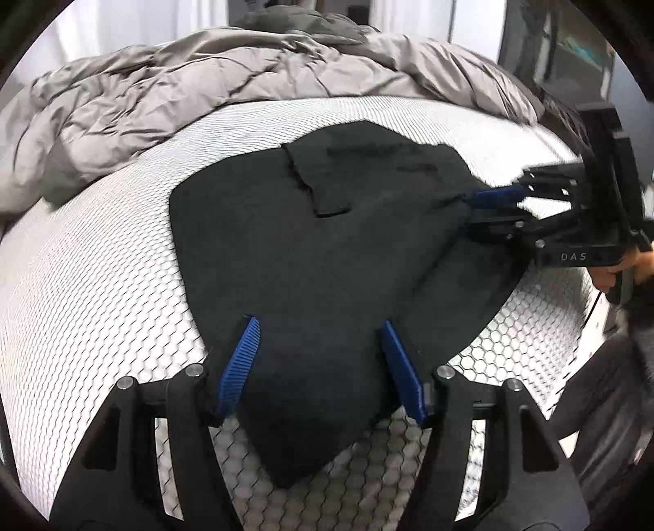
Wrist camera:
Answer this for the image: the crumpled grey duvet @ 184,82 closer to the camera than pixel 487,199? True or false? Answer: False.
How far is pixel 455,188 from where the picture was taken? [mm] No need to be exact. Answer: The depth of pixel 455,188 is 222mm.
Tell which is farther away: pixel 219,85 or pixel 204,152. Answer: From the camera's viewpoint, the farther of pixel 219,85 and pixel 204,152 is pixel 219,85.
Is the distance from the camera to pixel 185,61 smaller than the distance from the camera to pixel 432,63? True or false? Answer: True.
